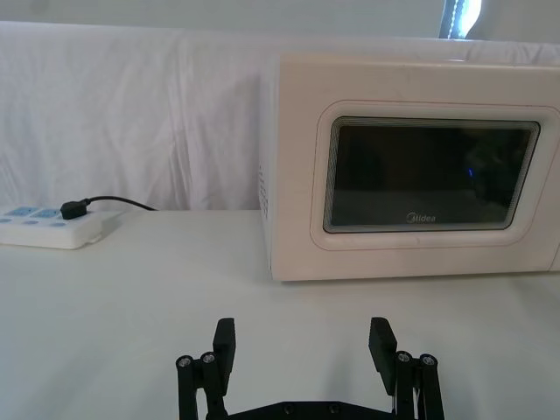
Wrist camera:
(1) Let me know whether the white power strip at x=48, y=225 is farther from the camera than 100 centimeters. Answer yes or no.
Solution: No
(2) In this picture, how far from the camera is the surface at x=112, y=187, in centimeters? Answer in a sentence.
Solution: The distance from the camera to the surface at x=112, y=187 is 65.3 centimeters.
(3) Along the viewing direction, how far away is the surface at x=73, y=209, in centimeters? Answer in a sentence.
Solution: From where the picture was taken, the surface at x=73, y=209 is about 49.8 centimeters away.
